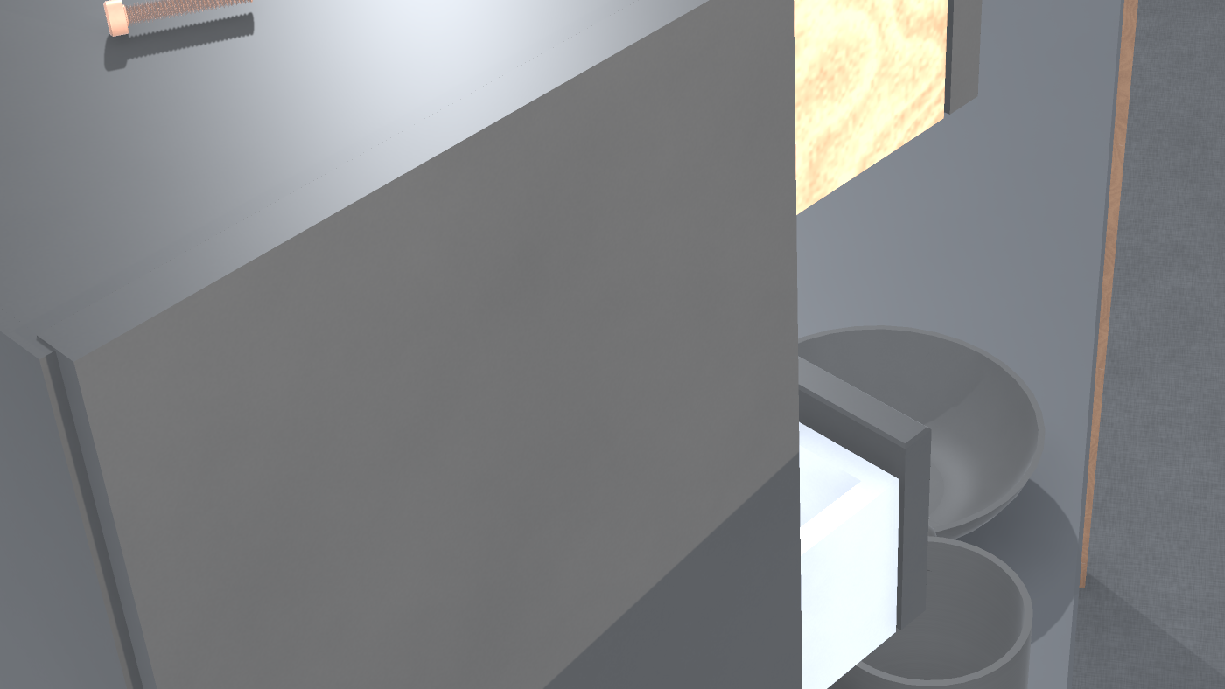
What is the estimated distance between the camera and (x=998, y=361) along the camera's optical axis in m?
1.095

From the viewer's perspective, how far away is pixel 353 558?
0.506 meters

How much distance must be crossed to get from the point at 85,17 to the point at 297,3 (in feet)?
0.154

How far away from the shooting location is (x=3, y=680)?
543 mm

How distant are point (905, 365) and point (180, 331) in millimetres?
713

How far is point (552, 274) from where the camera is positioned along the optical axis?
20.26 inches

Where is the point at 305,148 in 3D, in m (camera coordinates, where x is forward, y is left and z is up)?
(0.478, 0.062, 0.040)

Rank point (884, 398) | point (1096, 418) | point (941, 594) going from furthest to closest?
point (1096, 418), point (884, 398), point (941, 594)

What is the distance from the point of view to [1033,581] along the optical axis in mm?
1038

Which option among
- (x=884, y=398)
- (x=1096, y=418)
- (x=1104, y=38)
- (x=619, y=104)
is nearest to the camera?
(x=619, y=104)

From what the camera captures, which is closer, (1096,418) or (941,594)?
(941,594)

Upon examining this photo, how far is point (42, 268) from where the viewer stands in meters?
0.450

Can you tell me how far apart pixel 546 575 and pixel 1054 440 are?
0.593 metres

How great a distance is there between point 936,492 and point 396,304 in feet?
2.076

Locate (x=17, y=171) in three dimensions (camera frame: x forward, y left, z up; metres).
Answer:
(0.477, 0.120, 0.035)

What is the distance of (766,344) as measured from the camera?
58.7cm

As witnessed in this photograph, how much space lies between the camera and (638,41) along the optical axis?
0.503 metres

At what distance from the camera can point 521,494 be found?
0.540 meters

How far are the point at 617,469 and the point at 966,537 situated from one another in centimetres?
52.6

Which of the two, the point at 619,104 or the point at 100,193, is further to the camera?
the point at 619,104

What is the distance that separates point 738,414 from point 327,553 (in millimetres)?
132

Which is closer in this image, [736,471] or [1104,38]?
[736,471]

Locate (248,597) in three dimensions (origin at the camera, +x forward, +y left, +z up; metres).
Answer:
(0.487, 0.075, -0.052)
